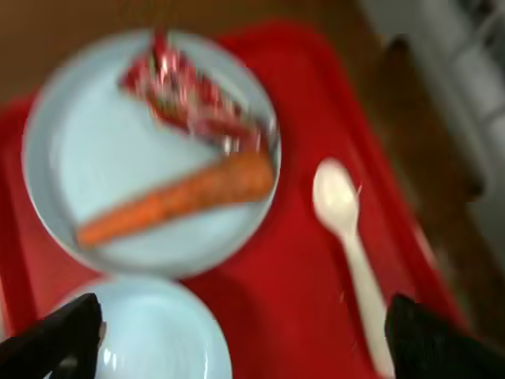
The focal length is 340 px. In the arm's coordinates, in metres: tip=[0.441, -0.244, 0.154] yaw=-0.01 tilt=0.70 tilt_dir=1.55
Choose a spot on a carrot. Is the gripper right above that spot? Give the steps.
Carrot: pixel (177, 198)
Going straight down, the gripper lands at: (241, 290)
Offset right in the image ≈ -0.044 m
Offset up in the image ≈ 0.060 m
Image right, in the arm's axes = (cos(yaw), sin(yaw)) = (cos(-0.01), sin(-0.01)) = (1.000, -0.010)
Image up, in the arm's axes = (-sin(yaw), cos(yaw)) = (0.010, 1.000)
Move = offset right × image right + offset up × image up = -0.044 × (1.000, -0.010) + 0.060 × (0.010, 1.000) = (-0.043, 0.060) m
Goal = tip + move = (0.441, -0.244) + (-0.043, 0.060) = (0.398, -0.184) m
Length of the move = √((-0.043)² + 0.060²) = 0.074 m
Lined up (within 0.02 m)? 0.074 ≥ 0.02, so no
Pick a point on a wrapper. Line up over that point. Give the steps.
Wrapper: pixel (189, 95)
Going straight down, the gripper lands at: (241, 290)
Offset right in the image ≈ -0.041 m
Offset up in the image ≈ 0.144 m
Image right, in the arm's axes = (cos(yaw), sin(yaw)) = (cos(-0.01), sin(-0.01)) = (1.000, -0.010)
Image up, in the arm's axes = (-sin(yaw), cos(yaw)) = (0.010, 1.000)
Move = offset right × image right + offset up × image up = -0.041 × (1.000, -0.010) + 0.144 × (0.010, 1.000) = (-0.040, 0.144) m
Goal = tip + move = (0.441, -0.244) + (-0.040, 0.144) = (0.401, -0.100) m
Length of the move = √((-0.040)² + 0.144²) = 0.149 m
Lined up before moving (within 0.02 m)? 0.149 ≥ 0.02, so no
